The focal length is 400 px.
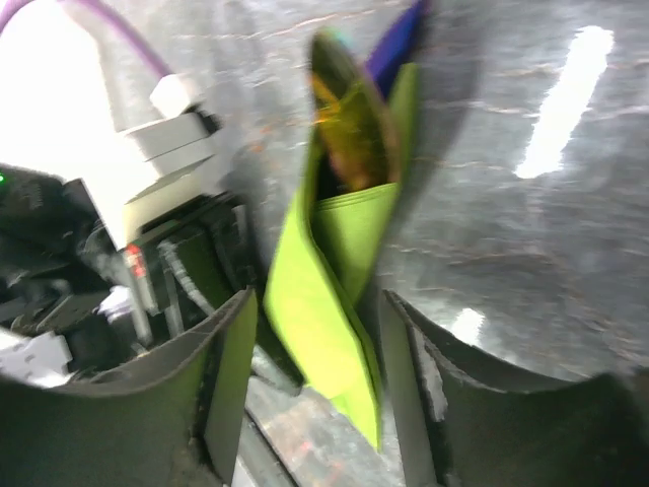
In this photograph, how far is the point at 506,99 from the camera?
10.6 cm

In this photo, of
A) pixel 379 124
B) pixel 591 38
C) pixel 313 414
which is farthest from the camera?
pixel 313 414

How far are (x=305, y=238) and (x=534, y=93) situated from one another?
102 mm

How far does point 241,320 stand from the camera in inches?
4.65

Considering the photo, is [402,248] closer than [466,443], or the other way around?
[466,443]

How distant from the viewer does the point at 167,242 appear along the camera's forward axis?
0.681ft

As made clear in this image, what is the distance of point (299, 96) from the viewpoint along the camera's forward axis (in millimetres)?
175

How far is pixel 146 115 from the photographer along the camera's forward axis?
1.175ft

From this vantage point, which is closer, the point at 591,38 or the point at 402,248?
the point at 591,38

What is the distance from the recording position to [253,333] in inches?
5.34

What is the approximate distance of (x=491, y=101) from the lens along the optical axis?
109mm

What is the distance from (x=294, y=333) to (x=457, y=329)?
0.347 feet

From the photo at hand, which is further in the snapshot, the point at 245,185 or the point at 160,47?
the point at 160,47

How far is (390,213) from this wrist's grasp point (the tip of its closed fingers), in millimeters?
44

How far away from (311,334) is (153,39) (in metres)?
0.243

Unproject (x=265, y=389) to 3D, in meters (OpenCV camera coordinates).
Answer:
(-0.050, 0.126, 0.345)

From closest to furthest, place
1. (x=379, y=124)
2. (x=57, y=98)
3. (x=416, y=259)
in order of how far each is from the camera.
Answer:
(x=379, y=124)
(x=416, y=259)
(x=57, y=98)

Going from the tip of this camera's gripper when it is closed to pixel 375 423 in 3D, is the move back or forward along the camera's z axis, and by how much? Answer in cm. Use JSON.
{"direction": "forward", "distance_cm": 4.5}

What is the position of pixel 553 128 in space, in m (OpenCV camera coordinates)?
(0.058, -0.029, 0.099)

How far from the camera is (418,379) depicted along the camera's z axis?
0.088 m

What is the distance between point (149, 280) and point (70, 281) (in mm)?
108

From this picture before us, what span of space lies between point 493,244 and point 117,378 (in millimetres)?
107

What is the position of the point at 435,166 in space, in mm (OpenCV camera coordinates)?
(37, -26, 131)

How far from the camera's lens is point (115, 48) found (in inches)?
14.55

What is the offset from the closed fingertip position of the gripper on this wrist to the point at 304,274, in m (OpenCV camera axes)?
(-0.007, -0.007, 0.039)

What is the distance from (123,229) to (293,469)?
0.896 feet

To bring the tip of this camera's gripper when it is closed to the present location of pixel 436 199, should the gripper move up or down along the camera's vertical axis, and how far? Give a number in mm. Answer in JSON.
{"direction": "up", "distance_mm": 36}
